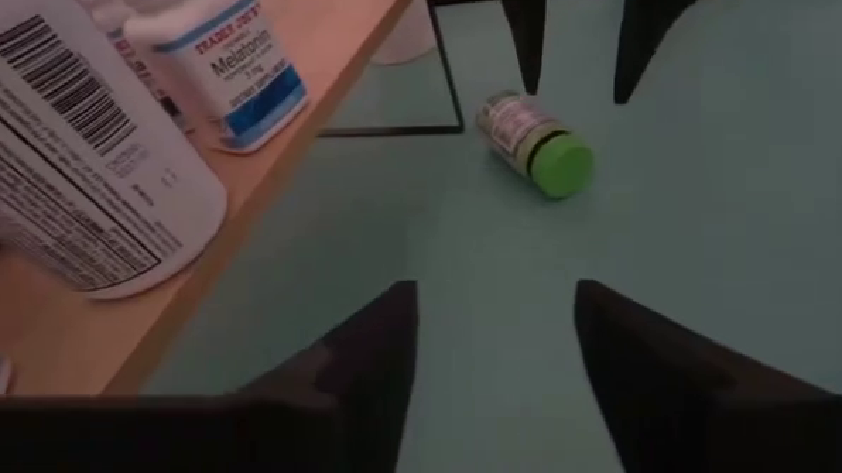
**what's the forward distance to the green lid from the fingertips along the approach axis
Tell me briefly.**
The green lid: 22.8 centimetres.

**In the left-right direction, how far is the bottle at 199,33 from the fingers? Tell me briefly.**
That's 10.8 centimetres to the left.

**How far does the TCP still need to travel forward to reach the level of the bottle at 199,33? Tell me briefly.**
Still 9.0 centimetres.

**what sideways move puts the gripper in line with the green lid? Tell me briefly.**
6.6 centimetres to the right, roughly.

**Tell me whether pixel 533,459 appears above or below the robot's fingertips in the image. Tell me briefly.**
Pixel 533,459 appears below the robot's fingertips in the image.

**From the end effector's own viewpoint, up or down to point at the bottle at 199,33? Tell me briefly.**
Up, in its own frame.

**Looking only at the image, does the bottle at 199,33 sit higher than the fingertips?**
Yes.

